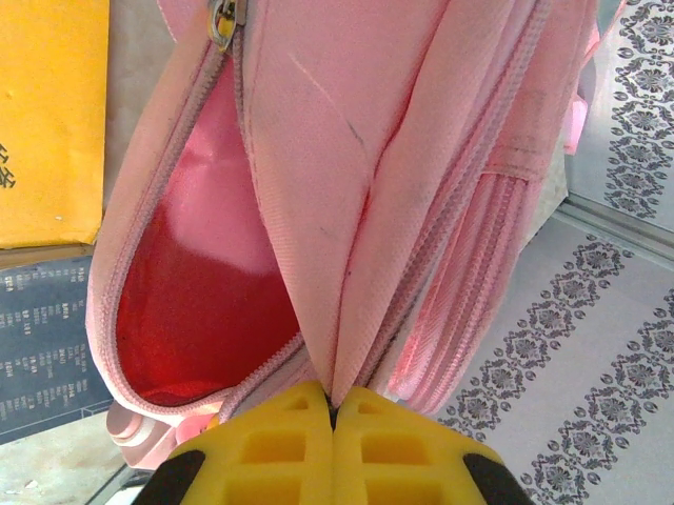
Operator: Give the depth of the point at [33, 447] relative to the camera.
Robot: 262 mm
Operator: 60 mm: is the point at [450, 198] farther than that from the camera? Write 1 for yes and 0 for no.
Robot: 1
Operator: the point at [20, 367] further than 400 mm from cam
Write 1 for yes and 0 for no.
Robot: 0
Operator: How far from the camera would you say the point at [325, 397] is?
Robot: 84 mm
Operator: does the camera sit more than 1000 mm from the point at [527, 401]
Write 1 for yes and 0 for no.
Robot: 0
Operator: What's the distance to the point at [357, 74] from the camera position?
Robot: 86 mm
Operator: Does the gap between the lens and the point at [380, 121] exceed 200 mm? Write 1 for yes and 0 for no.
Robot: 0
